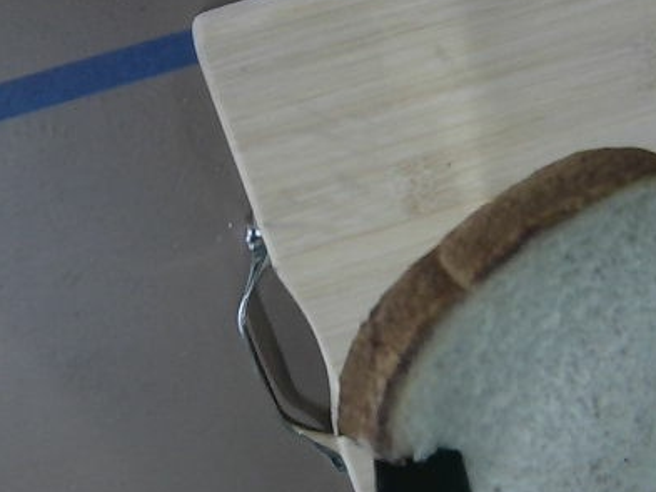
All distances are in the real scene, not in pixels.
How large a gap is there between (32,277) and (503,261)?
0.14 m

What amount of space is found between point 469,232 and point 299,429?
0.373 ft

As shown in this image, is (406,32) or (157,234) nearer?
(406,32)

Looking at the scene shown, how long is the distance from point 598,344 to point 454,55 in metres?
0.09

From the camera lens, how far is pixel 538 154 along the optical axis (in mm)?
228

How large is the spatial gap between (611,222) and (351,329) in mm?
89

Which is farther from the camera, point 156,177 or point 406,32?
point 156,177

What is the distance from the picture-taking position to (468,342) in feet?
0.66

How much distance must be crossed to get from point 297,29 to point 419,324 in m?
0.08

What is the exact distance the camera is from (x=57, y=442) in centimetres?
28.0

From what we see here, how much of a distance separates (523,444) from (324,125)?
0.10 metres

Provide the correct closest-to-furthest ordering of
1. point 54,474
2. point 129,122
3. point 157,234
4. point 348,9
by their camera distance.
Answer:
point 348,9 < point 129,122 < point 157,234 < point 54,474

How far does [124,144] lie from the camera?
0.22 m

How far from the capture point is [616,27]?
0.690 ft

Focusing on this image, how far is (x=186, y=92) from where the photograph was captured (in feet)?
0.71

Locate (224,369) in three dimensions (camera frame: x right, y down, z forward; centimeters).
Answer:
(-3.6, 4.3, 27.4)

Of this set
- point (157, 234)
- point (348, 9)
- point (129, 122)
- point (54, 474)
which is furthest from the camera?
point (54, 474)

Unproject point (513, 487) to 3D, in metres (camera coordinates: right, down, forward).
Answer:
(0.053, 0.069, 0.220)

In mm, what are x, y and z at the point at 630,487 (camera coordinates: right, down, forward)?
(98, 79, 250)

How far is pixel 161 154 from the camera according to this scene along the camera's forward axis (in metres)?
0.23

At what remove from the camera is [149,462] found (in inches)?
11.52

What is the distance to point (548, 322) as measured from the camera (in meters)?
0.21

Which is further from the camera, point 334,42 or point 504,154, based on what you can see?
point 504,154
